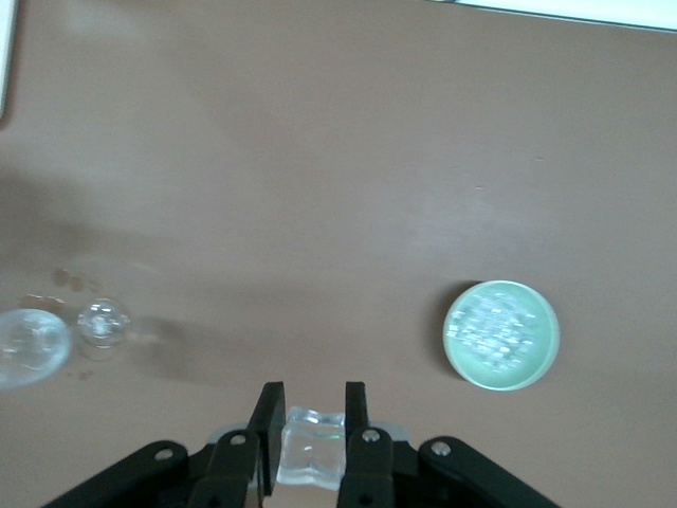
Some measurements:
Does the spot at pixel x=32, y=399 sit beyond the 100 centimetres mark from the camera? Yes or no?
no

At what distance from the camera does the spot at pixel x=534, y=315 appear?
52.0 centimetres

So which is further, the spot at pixel x=178, y=486 or the spot at pixel x=507, y=456?
the spot at pixel x=507, y=456

